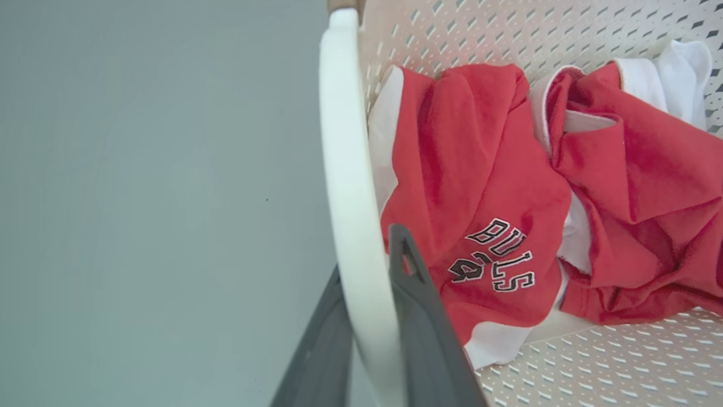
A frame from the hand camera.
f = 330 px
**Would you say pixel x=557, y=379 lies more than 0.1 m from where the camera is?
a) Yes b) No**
a

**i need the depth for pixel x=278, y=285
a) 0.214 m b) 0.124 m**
a

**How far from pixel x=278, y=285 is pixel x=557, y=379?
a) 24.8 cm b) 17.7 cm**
b

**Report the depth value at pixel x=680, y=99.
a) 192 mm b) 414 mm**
a

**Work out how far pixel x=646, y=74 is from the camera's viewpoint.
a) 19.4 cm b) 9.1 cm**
a

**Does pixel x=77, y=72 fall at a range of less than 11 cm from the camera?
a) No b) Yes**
a

